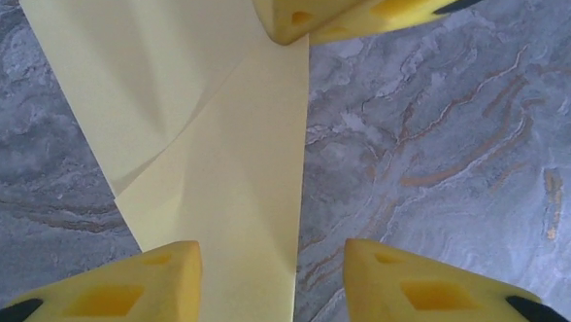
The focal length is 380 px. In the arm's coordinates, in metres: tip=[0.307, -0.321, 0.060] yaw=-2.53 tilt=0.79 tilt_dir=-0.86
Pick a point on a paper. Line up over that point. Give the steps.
Paper: at (187, 102)
Spot straight below the gripper: (281, 259)
Offset right in the picture ≈ -0.036 m
Offset up in the picture ≈ 0.057 m
Picture right, in the arm's axes = (cos(yaw), sin(yaw)) = (cos(-2.53), sin(-2.53)) = (-0.819, -0.574)
Picture up, in the arm's axes = (-sin(yaw), cos(yaw)) = (0.574, -0.819)
Move = offset right * picture right + offset up * picture up = -0.036 * (-0.819, -0.574) + 0.057 * (0.574, -0.819) = (0.062, -0.026) m
Goal = tip + move = (0.307, -0.321) + (0.062, -0.026) = (0.369, -0.347) m
Distance to move = sqrt(0.062^2 + (-0.026)^2) = 0.067 m
Lined up before the move (within 0.02 m)? 0.067 >= 0.02, so no
